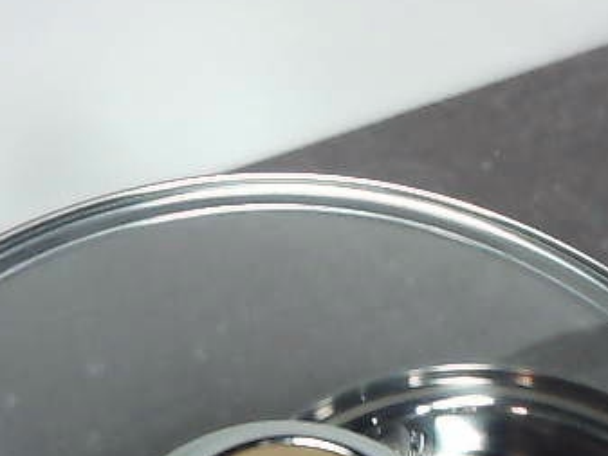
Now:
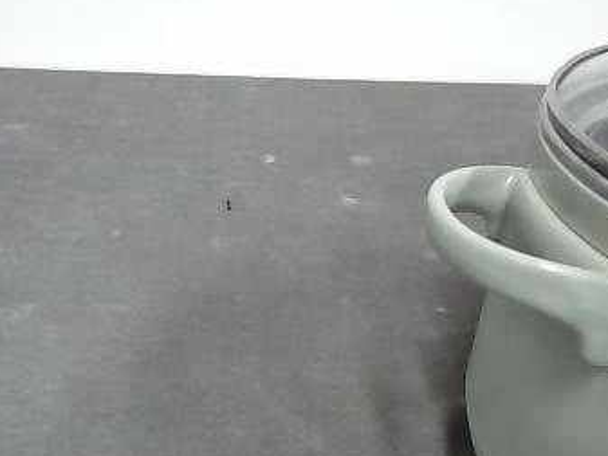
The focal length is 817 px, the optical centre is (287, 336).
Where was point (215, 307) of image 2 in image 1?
out of view
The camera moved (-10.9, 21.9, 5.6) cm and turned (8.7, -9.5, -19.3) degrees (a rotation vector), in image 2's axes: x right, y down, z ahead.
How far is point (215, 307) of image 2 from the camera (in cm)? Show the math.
Same point in image 1: out of view, so can't triangulate
Depth ≈ 41.0 cm
